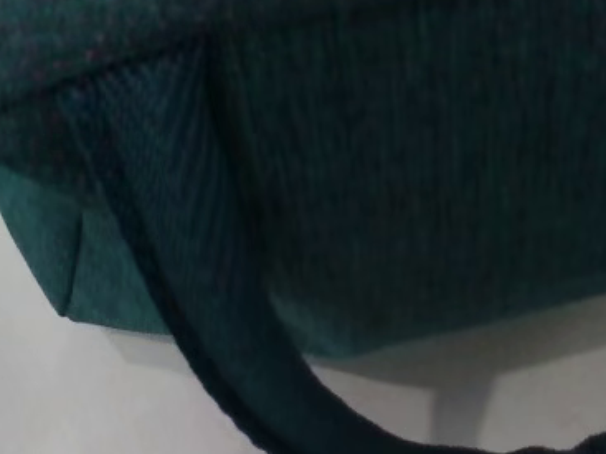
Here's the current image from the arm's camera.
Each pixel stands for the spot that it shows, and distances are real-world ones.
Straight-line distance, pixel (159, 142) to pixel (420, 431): 135 mm.
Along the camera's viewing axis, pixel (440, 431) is 255 mm out.
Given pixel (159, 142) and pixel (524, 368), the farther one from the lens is pixel (524, 368).
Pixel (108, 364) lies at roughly 294 mm from the camera.
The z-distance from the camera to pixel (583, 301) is 263 mm.
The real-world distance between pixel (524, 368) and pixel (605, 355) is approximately 21 mm.
